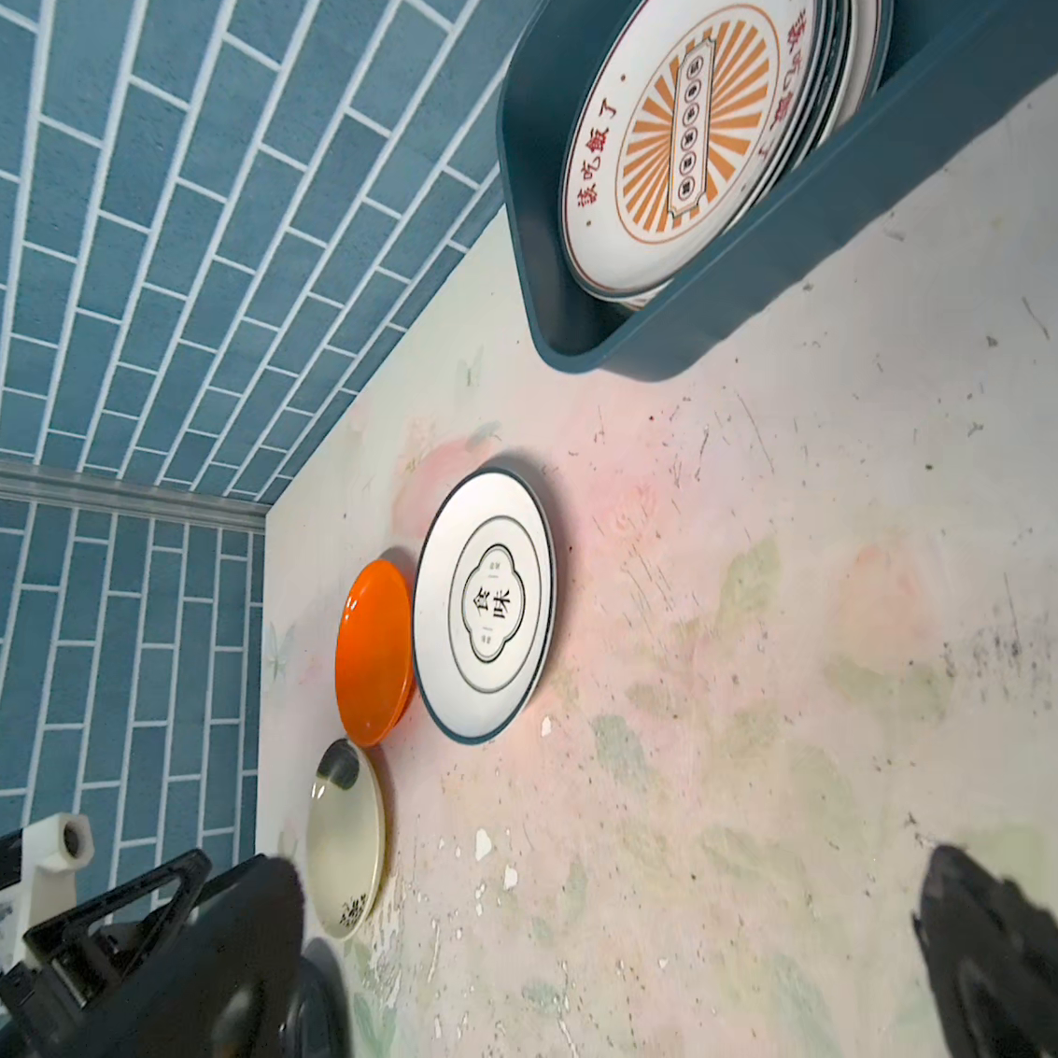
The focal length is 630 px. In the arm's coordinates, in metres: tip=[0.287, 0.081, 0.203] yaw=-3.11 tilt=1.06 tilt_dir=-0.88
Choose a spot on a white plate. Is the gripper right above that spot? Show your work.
White plate: at (482, 608)
Spot straight below the gripper: (1001, 791)
Offset right in the image ~ -0.317 m
Offset up in the image ~ 0.099 m
Image right, in the arm's axes = (cos(yaw), sin(yaw)) = (cos(-3.11), sin(-3.11)) = (-1.000, -0.032)
Image up, in the arm's axes = (-sin(yaw), cos(yaw)) = (0.032, -1.000)
Move = offset right * image right + offset up * image up = -0.317 * (-1.000, -0.032) + 0.099 * (0.032, -1.000) = (0.320, -0.089) m
Target = tip + move = (0.287, 0.081) + (0.320, -0.089) = (0.607, -0.008) m
Length of the move = sqrt(0.320**2 + (-0.089)**2) = 0.332 m
Lined up (within 0.02 m)? 0.332 >= 0.02, so no
